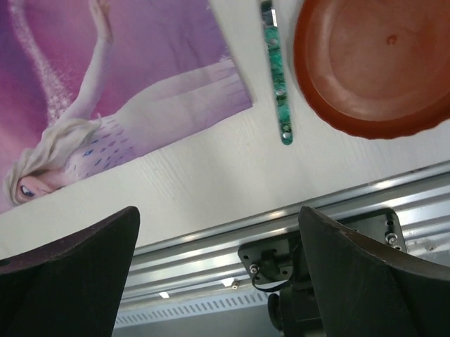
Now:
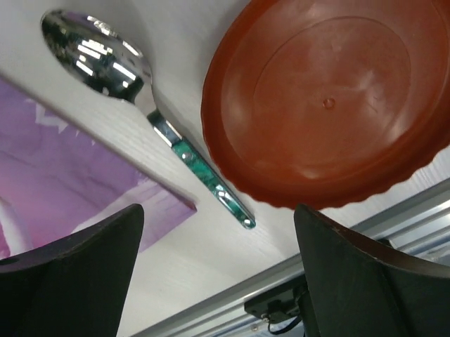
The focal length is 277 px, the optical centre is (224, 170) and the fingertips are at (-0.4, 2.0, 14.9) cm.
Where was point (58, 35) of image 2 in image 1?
out of view
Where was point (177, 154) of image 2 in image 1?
[265, 38]
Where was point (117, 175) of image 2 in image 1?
[208, 46]
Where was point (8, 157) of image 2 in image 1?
out of view
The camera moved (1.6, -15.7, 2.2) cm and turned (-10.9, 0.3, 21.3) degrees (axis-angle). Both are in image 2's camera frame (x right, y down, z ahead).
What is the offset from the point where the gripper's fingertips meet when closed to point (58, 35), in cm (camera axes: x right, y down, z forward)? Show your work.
In image 1: out of view, so can't triangulate
Depth ≈ 13.1 cm
Right of the camera ≈ -8.0 cm
Down from the camera ≈ -6.5 cm
Offset = (right, down, depth) - fingertips = (-8.0, -6.5, 13.1) - (-0.4, 2.0, 14.9) = (-7.6, -8.5, -1.8) cm
Would the fingertips close on that exact spot? no
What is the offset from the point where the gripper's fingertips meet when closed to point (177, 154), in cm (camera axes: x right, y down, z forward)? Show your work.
In image 1: (265, 38)
Lens distortion: small
Corrected for the turn = (265, 38) rotated by (10.9, -0.3, -21.3) degrees = (201, -40)
Parallax in y = -40 - 154 = -194 px
Pixels from centre = -40 - 170 = -210 px
Depth = (focal length · move down - pixels from centre · move ahead) / parallax = (277 · (-15.7) - (-210) · 2.2) / (-194) = (-4348.9 - (-462)) / (-194) = -3886.9 / (-194) = 20.0 cm
Right of the camera = (x - centre x) · depth / focal length = (177 - 224) · 20.0 / 277 = -3.4 cm
Down from the camera = (y - centre y) · depth / focal length = (154 - 170) · 20.0 / 277 = -1.2 cm
Offset = (right, down, depth) - fingertips = (-3.4, -1.2, 20.0) - (-0.4, 2.0, 14.9) = (-3.0, -3.2, 5.1) cm
Would the fingertips close on that exact spot? no
